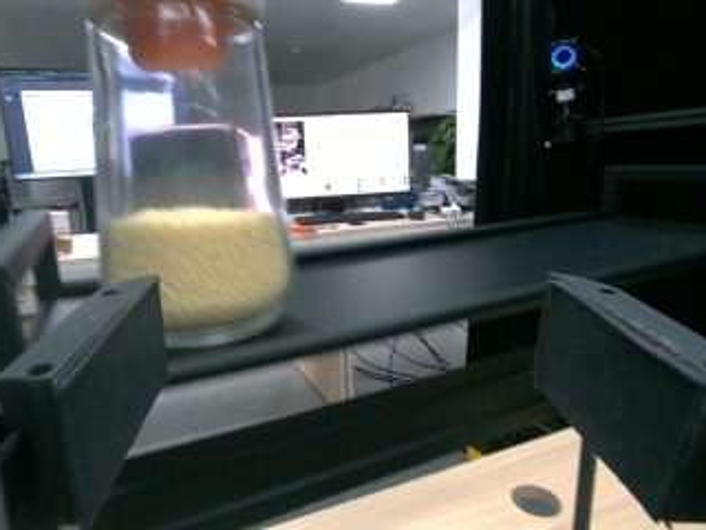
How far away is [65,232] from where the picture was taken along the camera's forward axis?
1.398 metres

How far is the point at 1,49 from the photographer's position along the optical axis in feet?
14.246

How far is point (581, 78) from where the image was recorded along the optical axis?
1.185 m

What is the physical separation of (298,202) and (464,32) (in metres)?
1.230

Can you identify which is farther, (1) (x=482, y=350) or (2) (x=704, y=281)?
(1) (x=482, y=350)

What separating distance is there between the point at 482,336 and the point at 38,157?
343.4cm

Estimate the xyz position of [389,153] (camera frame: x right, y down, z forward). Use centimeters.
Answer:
(13.2, -41.7, 181.7)

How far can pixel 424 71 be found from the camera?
5037mm

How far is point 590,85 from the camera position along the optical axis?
1.186 m

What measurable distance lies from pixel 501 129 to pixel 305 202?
0.791 m

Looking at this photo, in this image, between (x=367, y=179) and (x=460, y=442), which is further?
(x=367, y=179)

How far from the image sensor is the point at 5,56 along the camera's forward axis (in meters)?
4.488

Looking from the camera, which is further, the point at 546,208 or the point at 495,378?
the point at 546,208

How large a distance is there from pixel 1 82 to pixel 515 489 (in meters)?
4.081

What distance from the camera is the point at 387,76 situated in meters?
5.468

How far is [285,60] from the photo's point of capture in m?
5.336

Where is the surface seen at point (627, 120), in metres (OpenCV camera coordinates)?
(0.619, -0.328, 1.137)

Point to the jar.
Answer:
(193, 226)
